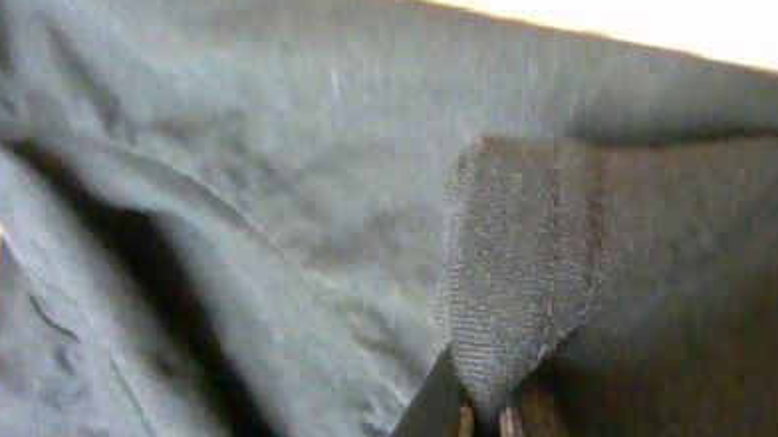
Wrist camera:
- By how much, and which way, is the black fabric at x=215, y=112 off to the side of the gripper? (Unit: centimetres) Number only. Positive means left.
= 8.3
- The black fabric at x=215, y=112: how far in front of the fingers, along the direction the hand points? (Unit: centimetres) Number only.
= 11.0
